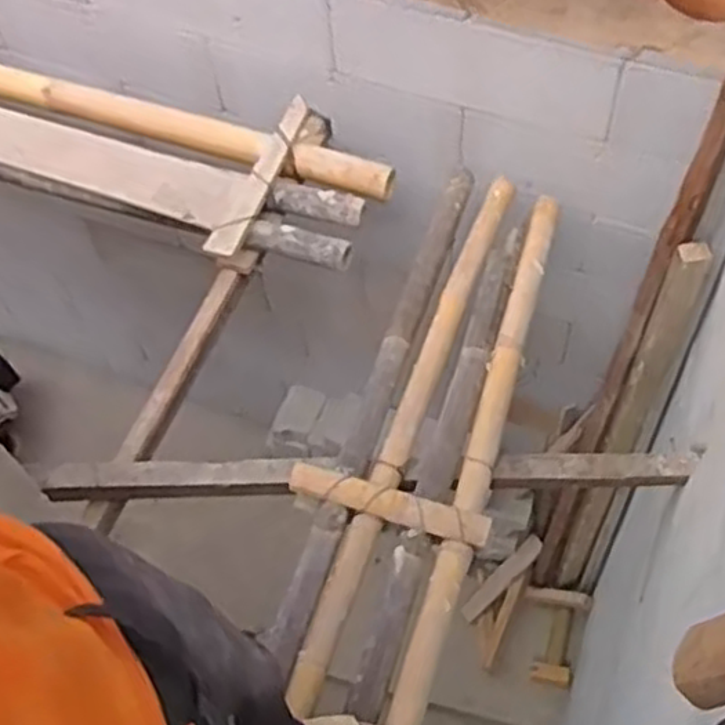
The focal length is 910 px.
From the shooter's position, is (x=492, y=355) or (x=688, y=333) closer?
(x=492, y=355)

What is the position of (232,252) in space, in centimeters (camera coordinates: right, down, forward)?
(-26.8, -22.6, 199.1)

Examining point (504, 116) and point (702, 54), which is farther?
point (504, 116)

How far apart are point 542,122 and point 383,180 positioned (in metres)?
0.364

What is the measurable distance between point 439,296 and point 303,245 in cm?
32.6

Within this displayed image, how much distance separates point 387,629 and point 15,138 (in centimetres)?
148.5

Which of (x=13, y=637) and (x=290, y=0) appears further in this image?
(x=290, y=0)

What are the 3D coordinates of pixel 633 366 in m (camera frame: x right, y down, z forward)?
(0.712, 0.013, 2.336)

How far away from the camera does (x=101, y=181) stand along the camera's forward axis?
2183 mm

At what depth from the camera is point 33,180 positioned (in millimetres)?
2195

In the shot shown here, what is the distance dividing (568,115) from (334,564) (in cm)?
105.7

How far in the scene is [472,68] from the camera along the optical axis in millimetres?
1965

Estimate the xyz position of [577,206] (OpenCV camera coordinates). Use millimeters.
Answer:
(502, -355, 2109)

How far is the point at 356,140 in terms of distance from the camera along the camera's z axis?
229.2cm

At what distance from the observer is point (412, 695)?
56.15 inches

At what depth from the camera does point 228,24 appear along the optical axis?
2222 millimetres

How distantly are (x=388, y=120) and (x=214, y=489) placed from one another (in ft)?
3.260

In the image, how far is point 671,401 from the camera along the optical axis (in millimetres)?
2155

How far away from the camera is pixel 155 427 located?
6.124ft

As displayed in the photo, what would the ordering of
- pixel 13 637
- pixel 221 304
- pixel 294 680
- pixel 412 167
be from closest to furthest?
pixel 13 637 < pixel 294 680 < pixel 221 304 < pixel 412 167

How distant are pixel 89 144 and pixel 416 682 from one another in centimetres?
148.5

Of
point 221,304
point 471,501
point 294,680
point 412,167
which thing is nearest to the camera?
point 294,680

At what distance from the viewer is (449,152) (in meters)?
2.161
